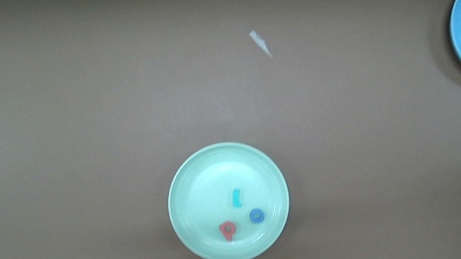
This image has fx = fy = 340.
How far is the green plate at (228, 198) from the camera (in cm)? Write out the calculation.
Real size ≈ 19.6 cm
Edges: (169, 203), (289, 203)
Apparent size = 289 − 169 = 120 px
Distance = focal length × real size / apparent size = 340 × 19.6 / 120 = 55.5 cm
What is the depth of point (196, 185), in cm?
56.6
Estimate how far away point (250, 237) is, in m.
0.57
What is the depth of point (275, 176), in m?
0.55
